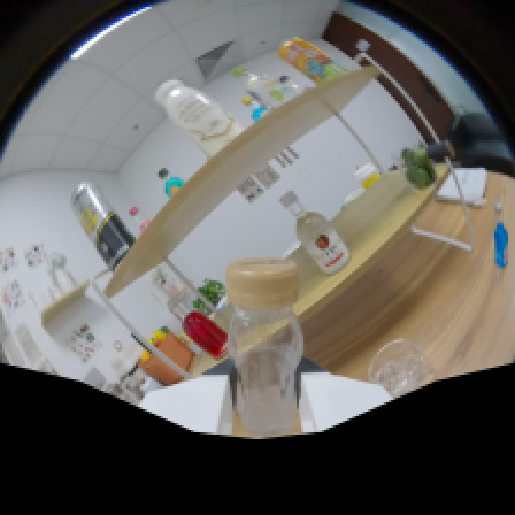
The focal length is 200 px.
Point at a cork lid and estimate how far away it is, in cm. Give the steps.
Position in the image: (256, 283)
Opposite edges: (226, 282), (297, 282)
Apparent span = 297 − 226 = 71 px
True span ≈ 3.1 cm
Depth = focal length × true span ÷ apparent span = 200 × 3.1 ÷ 71 = 8.7 cm
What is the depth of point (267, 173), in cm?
187.7
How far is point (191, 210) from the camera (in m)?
0.226
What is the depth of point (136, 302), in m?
1.147
